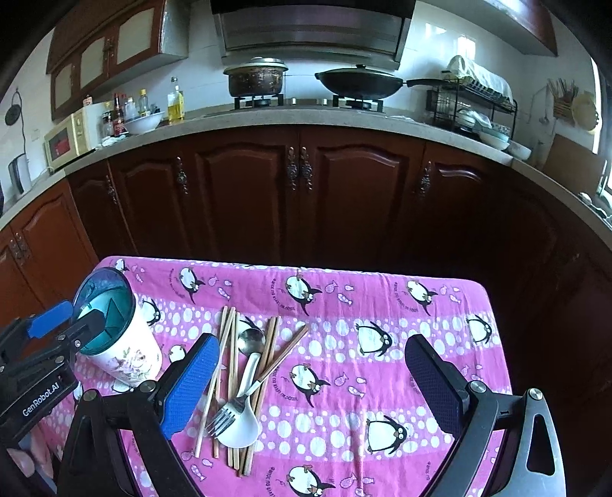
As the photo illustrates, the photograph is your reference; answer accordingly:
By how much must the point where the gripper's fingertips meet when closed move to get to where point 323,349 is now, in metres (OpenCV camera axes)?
(0.021, 0.075, 0.196)

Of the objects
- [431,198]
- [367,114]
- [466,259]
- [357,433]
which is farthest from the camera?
[466,259]

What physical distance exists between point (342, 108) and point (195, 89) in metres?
0.873

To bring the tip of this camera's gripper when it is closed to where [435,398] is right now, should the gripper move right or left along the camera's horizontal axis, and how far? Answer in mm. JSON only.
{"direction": "right", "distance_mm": 49}

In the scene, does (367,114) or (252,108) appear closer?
(367,114)

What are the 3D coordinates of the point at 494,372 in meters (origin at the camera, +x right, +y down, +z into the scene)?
(0.293, 0.160, 0.260)

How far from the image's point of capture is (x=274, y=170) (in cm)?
70.3

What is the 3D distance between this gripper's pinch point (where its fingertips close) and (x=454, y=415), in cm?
8.7

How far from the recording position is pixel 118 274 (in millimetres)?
241

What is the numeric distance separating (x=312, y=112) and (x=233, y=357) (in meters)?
0.638

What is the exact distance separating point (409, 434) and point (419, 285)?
231 mm

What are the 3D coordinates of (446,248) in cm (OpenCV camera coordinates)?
(56.9, -9.7, 85.2)

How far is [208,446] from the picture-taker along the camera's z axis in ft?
0.686

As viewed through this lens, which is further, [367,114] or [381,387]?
[367,114]

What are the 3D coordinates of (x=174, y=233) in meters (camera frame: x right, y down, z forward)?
(-0.561, -0.160, 0.865)

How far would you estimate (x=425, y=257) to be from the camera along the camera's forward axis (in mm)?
888

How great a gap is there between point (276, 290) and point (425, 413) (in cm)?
28.4

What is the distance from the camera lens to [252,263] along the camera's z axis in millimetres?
953

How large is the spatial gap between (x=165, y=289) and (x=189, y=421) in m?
0.238

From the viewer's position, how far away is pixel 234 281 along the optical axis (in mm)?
370

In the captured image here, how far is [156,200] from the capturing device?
76.4 cm

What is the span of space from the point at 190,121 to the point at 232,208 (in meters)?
0.350

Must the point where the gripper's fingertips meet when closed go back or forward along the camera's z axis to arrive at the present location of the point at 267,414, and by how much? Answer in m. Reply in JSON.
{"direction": "forward", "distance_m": 0.122}

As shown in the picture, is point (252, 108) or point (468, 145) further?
point (252, 108)

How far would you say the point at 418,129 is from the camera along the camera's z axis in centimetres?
56.3

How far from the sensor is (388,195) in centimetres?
73.9

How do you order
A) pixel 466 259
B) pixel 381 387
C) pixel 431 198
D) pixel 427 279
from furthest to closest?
pixel 466 259, pixel 431 198, pixel 427 279, pixel 381 387
